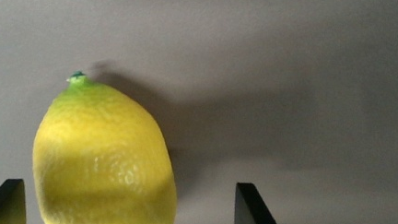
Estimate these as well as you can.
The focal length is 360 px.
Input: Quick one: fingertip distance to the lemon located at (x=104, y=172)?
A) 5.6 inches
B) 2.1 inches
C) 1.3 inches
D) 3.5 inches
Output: C) 1.3 inches
